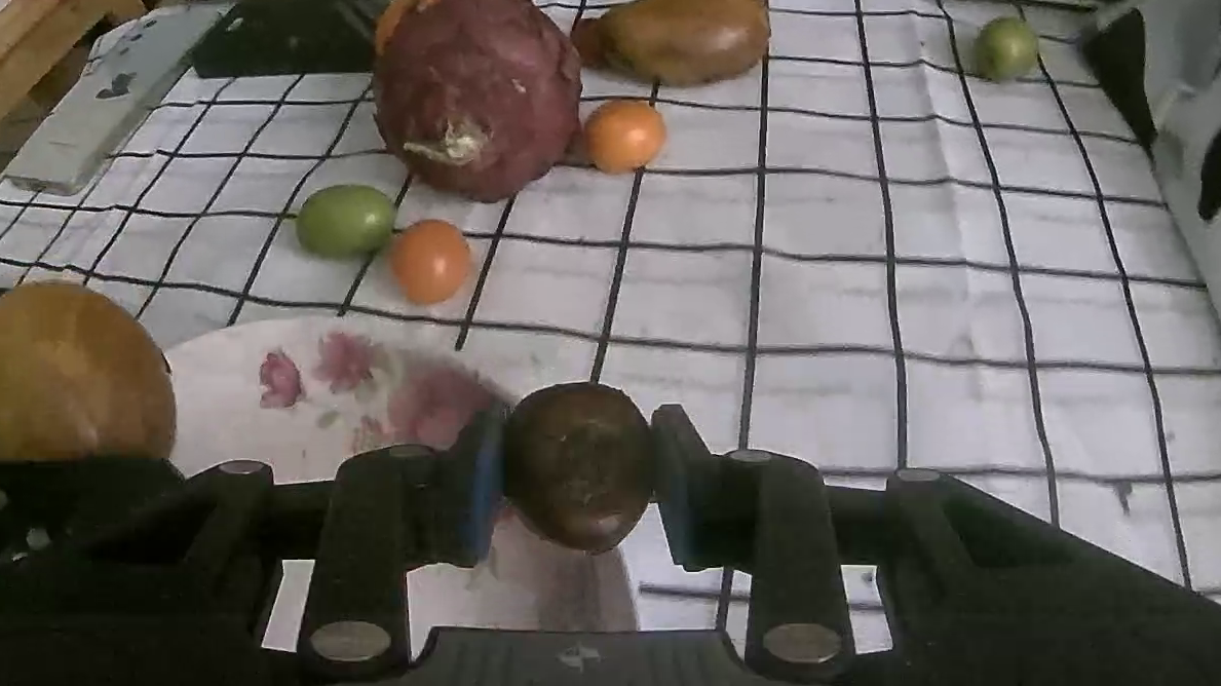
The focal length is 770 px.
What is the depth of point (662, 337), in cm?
24.2
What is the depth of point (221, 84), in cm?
38.4
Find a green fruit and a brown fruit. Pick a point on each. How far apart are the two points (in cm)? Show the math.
Green fruit: at (345, 219), depth ≈ 27.0 cm
Brown fruit: at (61, 372), depth ≈ 13.2 cm
Difference in the image plane ≈ 4.2 cm
Depth difference = 27.0 - 13.2 = 13.8 cm
Distance = sqrt(difference in the image plane^2 + depth difference^2) = sqrt(4.2^2 + 13.8^2) = 14.4 cm
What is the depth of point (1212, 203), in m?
0.22
